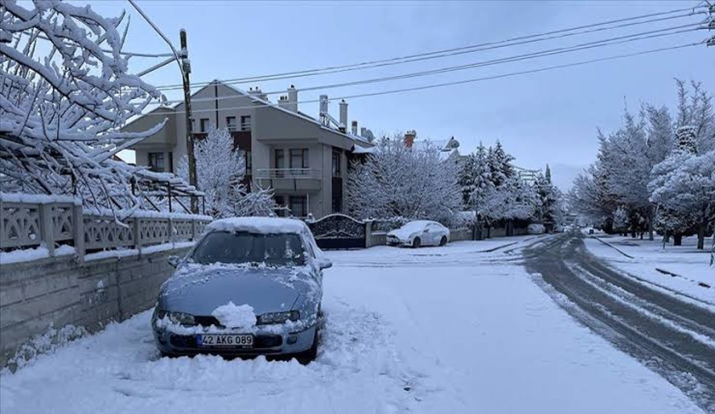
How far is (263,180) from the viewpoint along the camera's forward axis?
3506cm

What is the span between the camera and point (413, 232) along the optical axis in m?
26.6

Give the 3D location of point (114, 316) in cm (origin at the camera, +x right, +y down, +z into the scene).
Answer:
(-333, 149, 660)

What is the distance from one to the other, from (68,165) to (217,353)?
2.89 meters

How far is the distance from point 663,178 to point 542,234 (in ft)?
137

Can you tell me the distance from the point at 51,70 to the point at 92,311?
9.42 feet

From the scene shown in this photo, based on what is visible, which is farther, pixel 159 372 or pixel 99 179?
pixel 99 179

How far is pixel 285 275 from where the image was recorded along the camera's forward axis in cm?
571

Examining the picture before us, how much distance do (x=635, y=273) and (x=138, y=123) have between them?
106 ft

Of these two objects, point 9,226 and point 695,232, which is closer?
point 9,226

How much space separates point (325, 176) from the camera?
35.2 m

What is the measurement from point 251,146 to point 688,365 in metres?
32.9

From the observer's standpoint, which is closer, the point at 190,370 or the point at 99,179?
the point at 190,370

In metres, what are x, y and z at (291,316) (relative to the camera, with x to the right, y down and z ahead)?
(-0.68, 1.14, 5.03)

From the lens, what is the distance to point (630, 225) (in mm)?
43906

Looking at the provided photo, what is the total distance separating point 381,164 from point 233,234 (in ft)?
88.5

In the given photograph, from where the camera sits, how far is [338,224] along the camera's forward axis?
2588 centimetres

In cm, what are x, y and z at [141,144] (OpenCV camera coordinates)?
(-1621, -468, 3625)

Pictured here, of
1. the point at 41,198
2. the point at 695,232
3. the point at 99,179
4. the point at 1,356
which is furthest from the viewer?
the point at 695,232

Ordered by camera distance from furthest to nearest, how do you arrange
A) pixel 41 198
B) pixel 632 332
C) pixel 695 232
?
pixel 695 232, pixel 632 332, pixel 41 198

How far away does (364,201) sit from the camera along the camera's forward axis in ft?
110

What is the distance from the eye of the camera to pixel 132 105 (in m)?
5.61

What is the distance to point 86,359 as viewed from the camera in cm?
494
